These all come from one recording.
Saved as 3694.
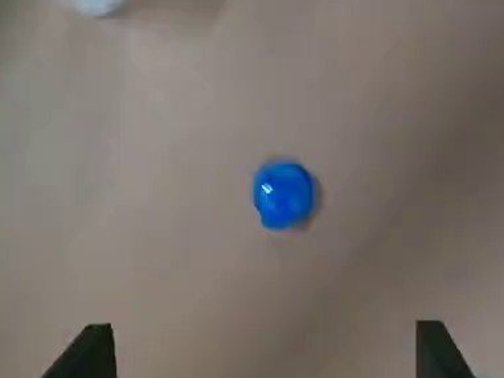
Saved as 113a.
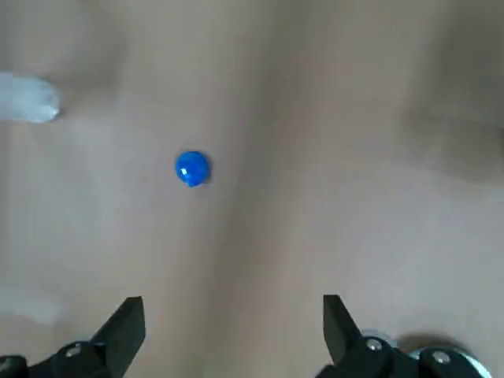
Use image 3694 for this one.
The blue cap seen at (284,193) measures 0.07 metres across.
